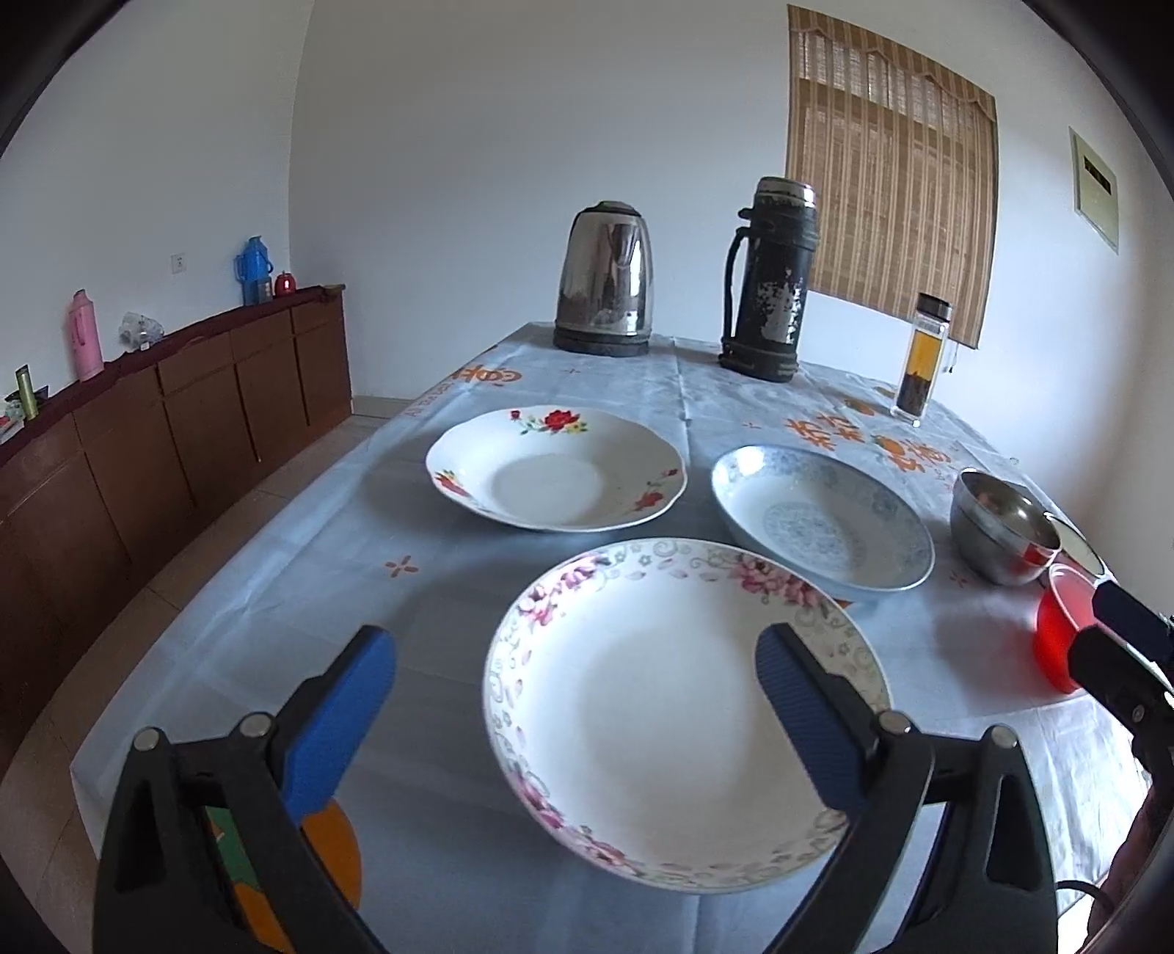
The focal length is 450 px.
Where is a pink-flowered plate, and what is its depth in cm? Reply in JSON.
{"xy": [532, 468], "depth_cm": 34.2}
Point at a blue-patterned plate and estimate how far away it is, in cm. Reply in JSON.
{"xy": [829, 521], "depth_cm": 30.7}
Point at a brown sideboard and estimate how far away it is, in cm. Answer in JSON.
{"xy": [250, 398], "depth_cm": 159.4}
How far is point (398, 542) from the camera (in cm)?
26.3
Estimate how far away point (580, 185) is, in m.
1.581
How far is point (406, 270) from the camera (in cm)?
193.7
